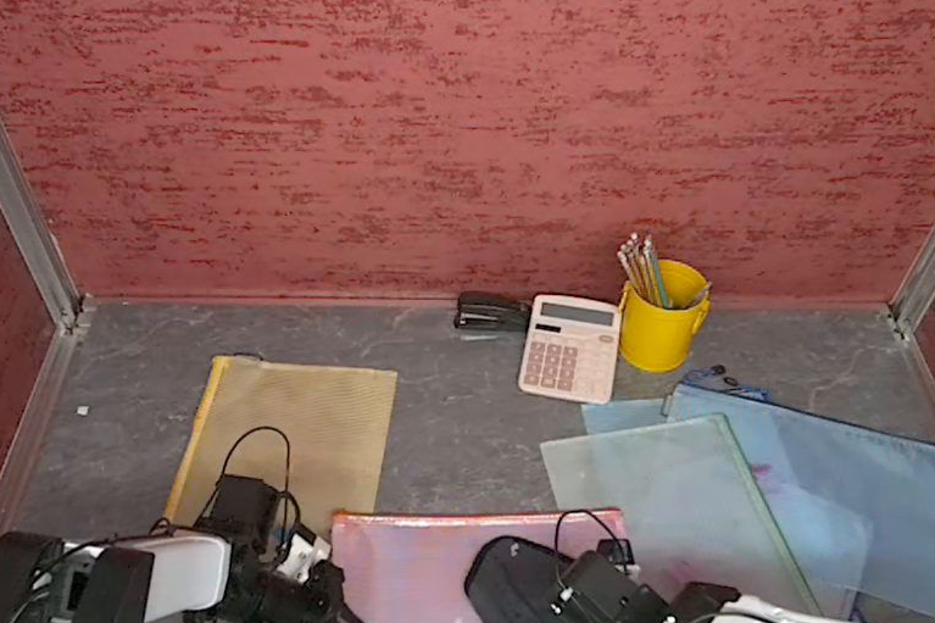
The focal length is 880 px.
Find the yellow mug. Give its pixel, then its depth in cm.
(657, 339), 111.3 cm
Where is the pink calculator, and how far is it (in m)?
(572, 352), 1.153 m
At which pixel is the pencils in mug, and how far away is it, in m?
(638, 255), 1.055 m
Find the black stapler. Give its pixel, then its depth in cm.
(474, 315), 119.8 cm
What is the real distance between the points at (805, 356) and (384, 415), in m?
0.567
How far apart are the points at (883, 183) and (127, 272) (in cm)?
100.3
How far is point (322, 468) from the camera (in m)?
1.067
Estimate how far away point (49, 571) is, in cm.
54.5
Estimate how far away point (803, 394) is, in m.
1.145
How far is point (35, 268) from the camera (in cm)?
118.1
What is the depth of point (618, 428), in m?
1.101
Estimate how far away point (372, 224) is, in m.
1.157
